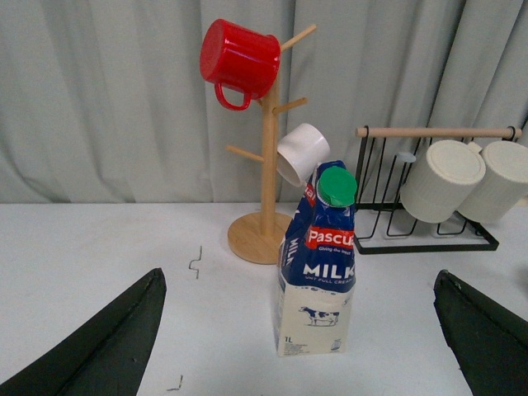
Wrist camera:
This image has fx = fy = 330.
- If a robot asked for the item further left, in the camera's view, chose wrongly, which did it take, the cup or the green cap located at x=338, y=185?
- The green cap
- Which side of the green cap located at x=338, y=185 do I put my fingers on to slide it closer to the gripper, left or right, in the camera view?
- Right
